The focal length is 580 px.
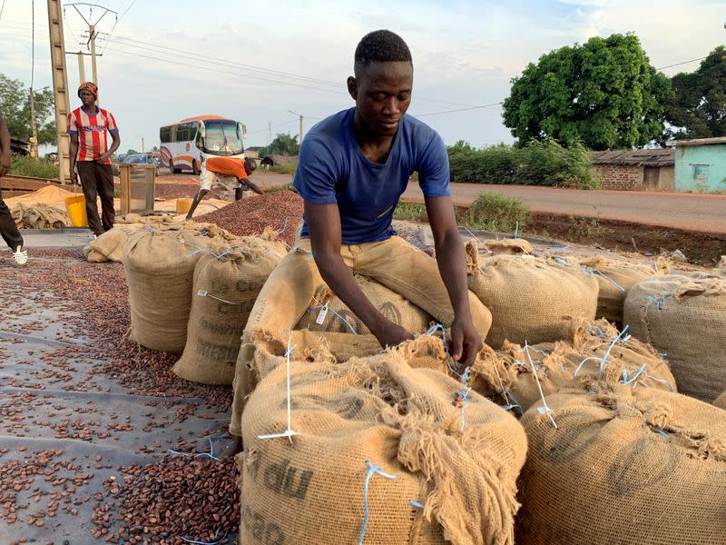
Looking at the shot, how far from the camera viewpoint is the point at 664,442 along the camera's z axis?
149 cm

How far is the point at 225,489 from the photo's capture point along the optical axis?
2.16 metres

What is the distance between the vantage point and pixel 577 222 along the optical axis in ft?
34.2

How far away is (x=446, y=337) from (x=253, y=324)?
753mm

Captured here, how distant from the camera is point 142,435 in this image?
267 cm

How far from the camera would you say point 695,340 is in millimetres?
2521

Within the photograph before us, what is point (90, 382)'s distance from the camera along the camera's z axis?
323cm

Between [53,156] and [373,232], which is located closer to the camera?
[373,232]

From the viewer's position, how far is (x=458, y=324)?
7.00 ft

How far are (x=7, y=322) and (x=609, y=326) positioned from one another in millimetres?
3971

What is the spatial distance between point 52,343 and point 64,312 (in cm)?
80

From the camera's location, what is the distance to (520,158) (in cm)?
2150

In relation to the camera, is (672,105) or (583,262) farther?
(672,105)

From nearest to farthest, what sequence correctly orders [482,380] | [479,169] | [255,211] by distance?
[482,380], [255,211], [479,169]

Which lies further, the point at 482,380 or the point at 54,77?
the point at 54,77

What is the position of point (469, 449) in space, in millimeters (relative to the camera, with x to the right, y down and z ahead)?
(236, 391, 1290)

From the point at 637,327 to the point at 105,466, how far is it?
7.90ft

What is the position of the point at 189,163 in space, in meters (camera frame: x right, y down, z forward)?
(-9.39, -5.86, 31.50)

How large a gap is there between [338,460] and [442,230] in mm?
1372

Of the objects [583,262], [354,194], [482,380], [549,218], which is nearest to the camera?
[482,380]

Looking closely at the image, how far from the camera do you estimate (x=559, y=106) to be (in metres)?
28.3

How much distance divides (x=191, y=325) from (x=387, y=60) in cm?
184

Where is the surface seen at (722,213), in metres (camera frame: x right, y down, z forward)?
(6.81, -1.11, 11.04)
